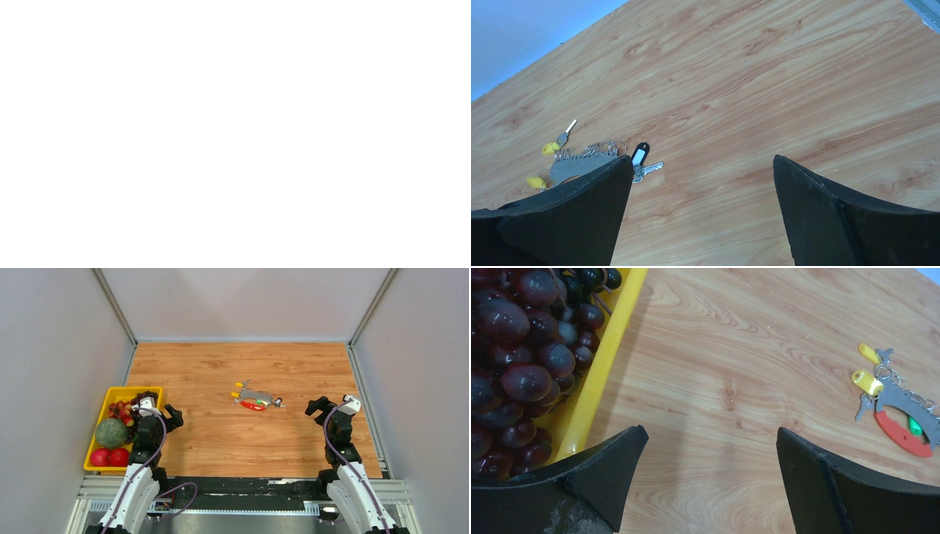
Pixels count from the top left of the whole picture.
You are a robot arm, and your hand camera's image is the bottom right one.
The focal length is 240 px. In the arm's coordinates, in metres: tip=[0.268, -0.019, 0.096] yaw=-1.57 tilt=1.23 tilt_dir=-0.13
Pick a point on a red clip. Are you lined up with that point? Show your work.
Red clip: at (899, 434)
Going straight down, the gripper lands at: (674, 447)
Offset right in the picture ≈ 0.333 m
Offset up in the picture ≈ 0.036 m
Picture right, in the arm's axes = (cos(yaw), sin(yaw)) = (cos(-1.57), sin(-1.57)) = (0.001, -1.000)
Picture up, in the arm's axes = (-sin(yaw), cos(yaw)) = (1.000, 0.001)
Move = offset right * picture right + offset up * picture up = 0.333 * (0.001, -1.000) + 0.036 * (1.000, 0.001) = (0.036, -0.333) m
Target = tip + move = (0.268, -0.019) + (0.036, -0.333) = (0.304, -0.352) m
Distance to move = sqrt(0.036^2 + (-0.333)^2) = 0.335 m
Lined up (within 0.02 m)? 0.335 >= 0.02, so no
